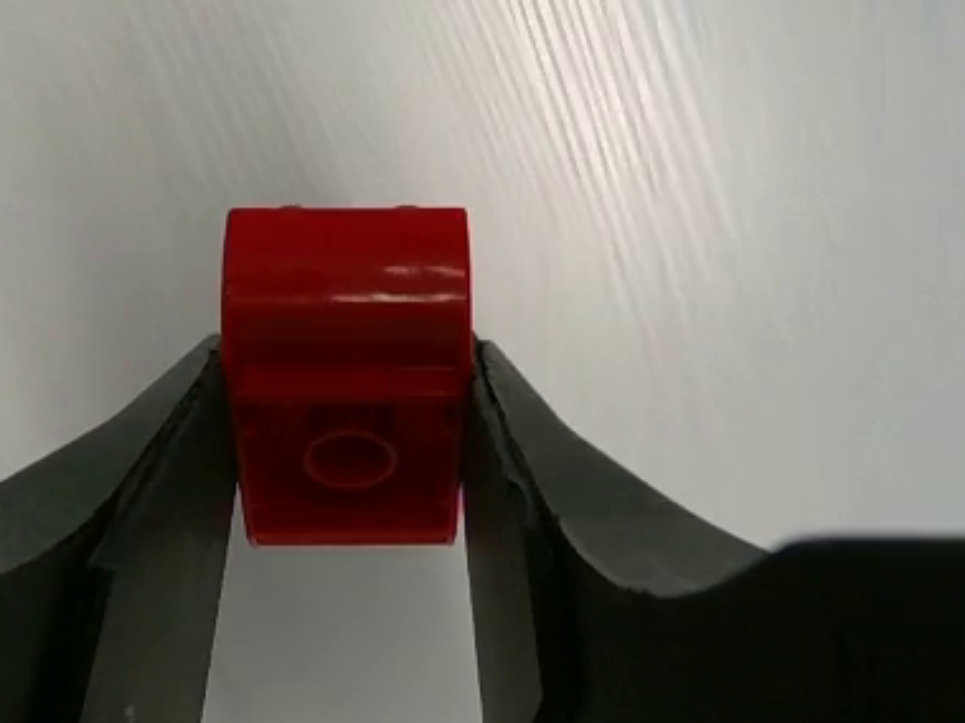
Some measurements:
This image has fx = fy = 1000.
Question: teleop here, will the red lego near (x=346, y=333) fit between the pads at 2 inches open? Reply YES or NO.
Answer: YES.

